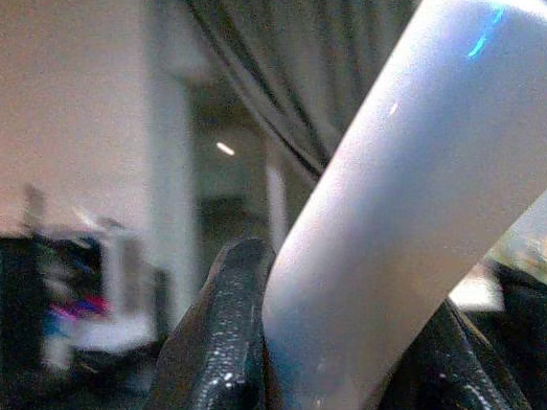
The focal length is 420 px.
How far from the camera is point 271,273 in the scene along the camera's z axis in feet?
0.23

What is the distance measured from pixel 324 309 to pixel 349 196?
1.6 centimetres

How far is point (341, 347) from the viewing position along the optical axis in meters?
0.06

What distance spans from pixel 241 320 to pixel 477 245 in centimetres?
3.5

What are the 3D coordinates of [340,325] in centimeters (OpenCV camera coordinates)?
(1.0, 1.7, 6.0)

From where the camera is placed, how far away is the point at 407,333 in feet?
0.20

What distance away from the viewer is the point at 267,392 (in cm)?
6.4

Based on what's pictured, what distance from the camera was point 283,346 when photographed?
63 mm

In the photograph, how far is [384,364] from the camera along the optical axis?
0.204ft

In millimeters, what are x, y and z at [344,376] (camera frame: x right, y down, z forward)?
(11, 26, 63)

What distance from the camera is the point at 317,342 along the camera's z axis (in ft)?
0.20

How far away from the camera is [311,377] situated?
6.3 cm

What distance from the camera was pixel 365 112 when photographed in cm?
6.3

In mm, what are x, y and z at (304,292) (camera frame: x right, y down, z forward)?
(5, 13, 61)
